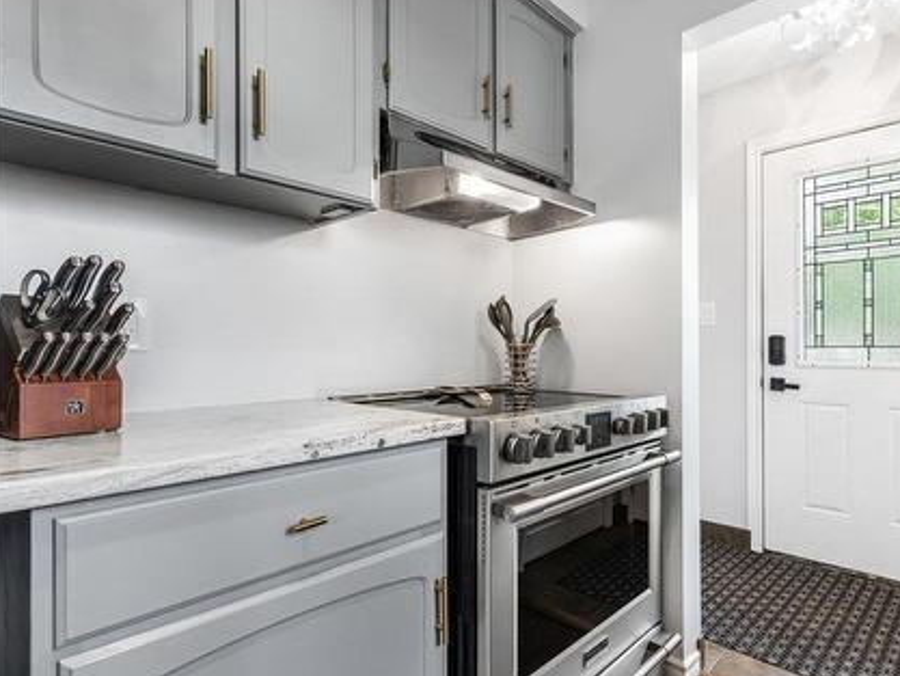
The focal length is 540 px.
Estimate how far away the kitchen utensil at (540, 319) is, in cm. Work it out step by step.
Edges: (556, 299), (524, 341)
Physical span ≈ 18.9 cm
Span in pixels = sqrt((556 - 524)^2 + (341 - 299)^2) = 53 px
Depth = focal length * physical span / span in pixels = 540 * 18.9 / 53 = 192.6 cm
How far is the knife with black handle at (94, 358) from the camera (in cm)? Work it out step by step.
Edges: (105, 333), (83, 379)
Physical span ≈ 9.5 cm
Span in pixels = sqrt((105 - 83)^2 + (379 - 333)^2) = 51 px
Depth = focal length * physical span / span in pixels = 540 * 9.5 / 51 = 100.6 cm
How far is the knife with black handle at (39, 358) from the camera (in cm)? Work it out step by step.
Edges: (48, 330), (23, 379)
Physical span ≈ 9.6 cm
Span in pixels = sqrt((48 - 23)^2 + (379 - 330)^2) = 55 px
Depth = focal length * physical span / span in pixels = 540 * 9.6 / 55 = 94.3 cm
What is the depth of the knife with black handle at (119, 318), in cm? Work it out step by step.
Edges: (129, 301), (111, 336)
Physical span ≈ 7.4 cm
Span in pixels = sqrt((129 - 111)^2 + (336 - 301)^2) = 39 px
Depth = focal length * physical span / span in pixels = 540 * 7.4 / 39 = 102.5 cm
